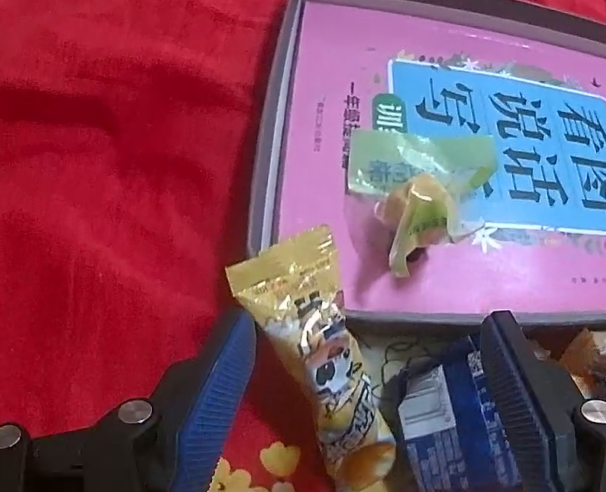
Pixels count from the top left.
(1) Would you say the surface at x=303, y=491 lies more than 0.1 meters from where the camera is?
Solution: yes
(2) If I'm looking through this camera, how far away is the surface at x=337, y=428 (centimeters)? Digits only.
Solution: 16
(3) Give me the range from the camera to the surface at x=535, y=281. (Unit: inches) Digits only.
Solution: 8
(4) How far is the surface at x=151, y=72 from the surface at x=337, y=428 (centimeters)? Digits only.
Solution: 20
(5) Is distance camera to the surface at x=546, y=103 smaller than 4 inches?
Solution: no
